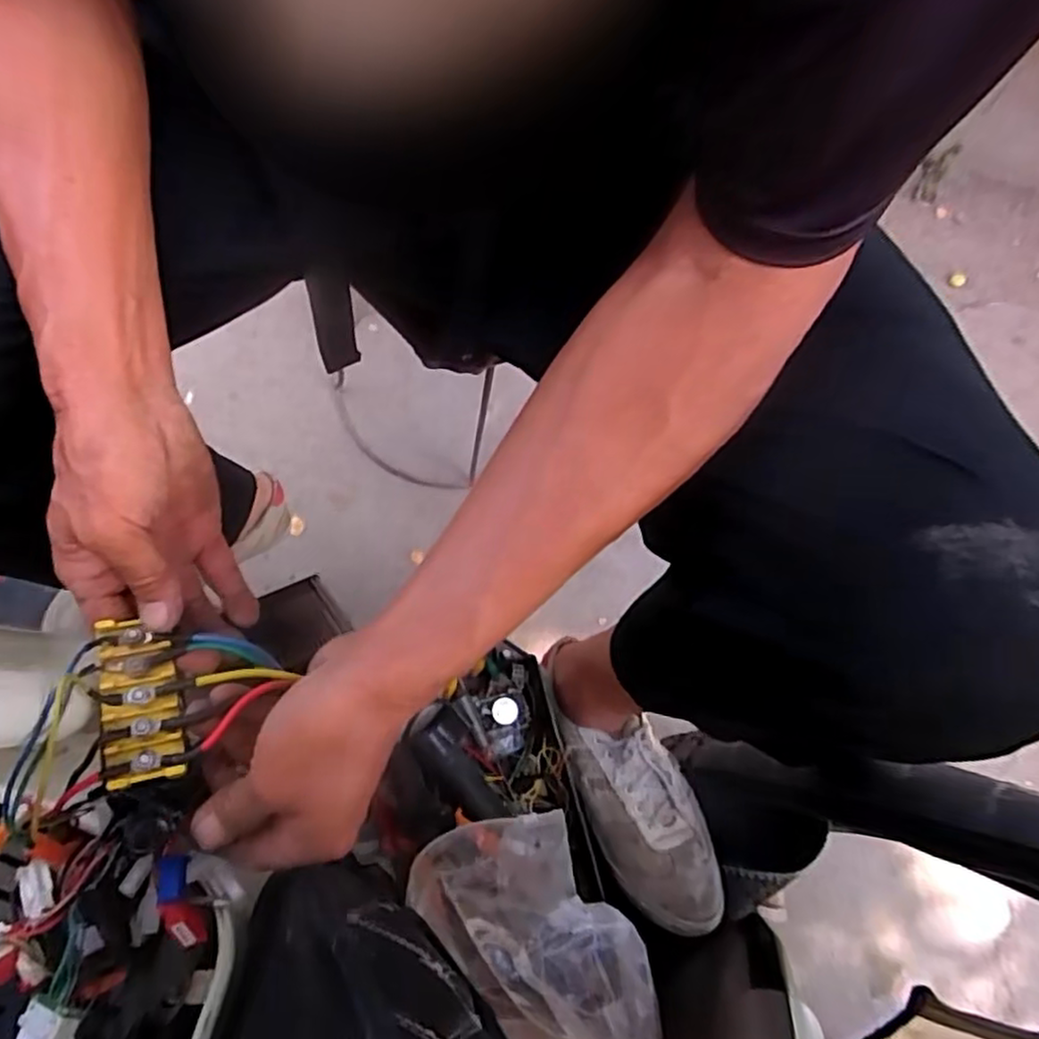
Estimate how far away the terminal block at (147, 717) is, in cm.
35.1
